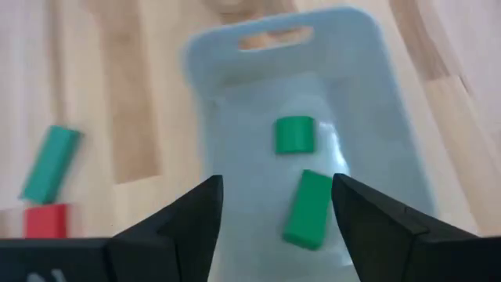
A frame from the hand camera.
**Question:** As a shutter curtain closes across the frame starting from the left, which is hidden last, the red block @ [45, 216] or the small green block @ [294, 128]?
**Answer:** the small green block

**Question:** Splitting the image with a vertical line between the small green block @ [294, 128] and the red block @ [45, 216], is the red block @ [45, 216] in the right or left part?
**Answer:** left

